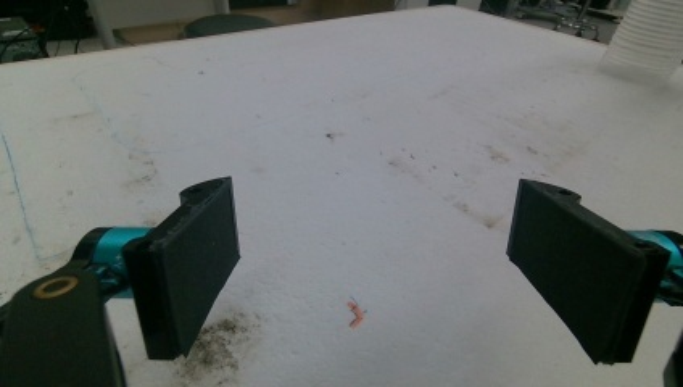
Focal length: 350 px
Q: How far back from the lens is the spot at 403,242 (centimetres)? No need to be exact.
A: 17 centimetres
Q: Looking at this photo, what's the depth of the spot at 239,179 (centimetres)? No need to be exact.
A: 20 centimetres
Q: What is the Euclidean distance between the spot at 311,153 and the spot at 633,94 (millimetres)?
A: 357 millimetres
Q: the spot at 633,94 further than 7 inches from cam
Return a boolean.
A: True
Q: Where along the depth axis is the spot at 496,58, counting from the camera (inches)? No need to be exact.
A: 16 inches
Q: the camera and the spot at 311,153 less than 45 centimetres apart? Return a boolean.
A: True
